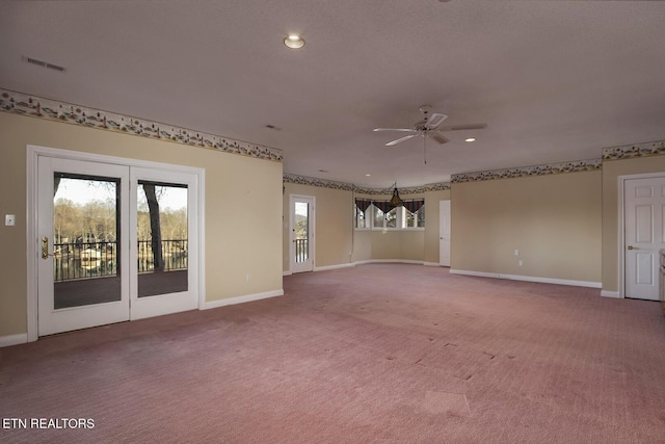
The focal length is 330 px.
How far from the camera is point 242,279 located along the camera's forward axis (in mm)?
5398

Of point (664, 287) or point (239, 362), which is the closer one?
point (239, 362)

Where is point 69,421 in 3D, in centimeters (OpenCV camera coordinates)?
(-168, 127, 210)

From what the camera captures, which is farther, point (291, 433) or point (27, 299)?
point (27, 299)

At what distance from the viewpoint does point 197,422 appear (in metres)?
2.08

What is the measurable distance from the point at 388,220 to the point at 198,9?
31.9 feet

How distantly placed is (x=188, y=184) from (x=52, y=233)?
5.48 feet

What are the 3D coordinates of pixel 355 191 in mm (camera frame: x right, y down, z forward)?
(755, -973, 10641)

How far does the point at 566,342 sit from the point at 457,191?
5483mm

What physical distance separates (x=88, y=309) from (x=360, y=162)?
16.7 feet

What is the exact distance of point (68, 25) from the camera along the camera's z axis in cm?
232

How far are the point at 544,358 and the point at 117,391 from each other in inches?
144

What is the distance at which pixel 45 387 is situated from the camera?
99.8 inches

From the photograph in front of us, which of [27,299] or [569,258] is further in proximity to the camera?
[569,258]

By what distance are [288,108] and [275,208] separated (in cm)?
234

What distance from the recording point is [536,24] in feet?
7.36

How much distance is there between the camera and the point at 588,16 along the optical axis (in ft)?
7.06

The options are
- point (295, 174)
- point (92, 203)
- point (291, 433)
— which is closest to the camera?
point (291, 433)

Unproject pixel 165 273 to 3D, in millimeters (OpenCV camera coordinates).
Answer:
(-2328, 725, 4602)

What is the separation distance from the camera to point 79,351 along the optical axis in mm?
3234

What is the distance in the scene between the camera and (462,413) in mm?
2180

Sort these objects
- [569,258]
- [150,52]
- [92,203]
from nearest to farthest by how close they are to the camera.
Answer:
[150,52]
[92,203]
[569,258]

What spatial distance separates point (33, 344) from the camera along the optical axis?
3447 mm
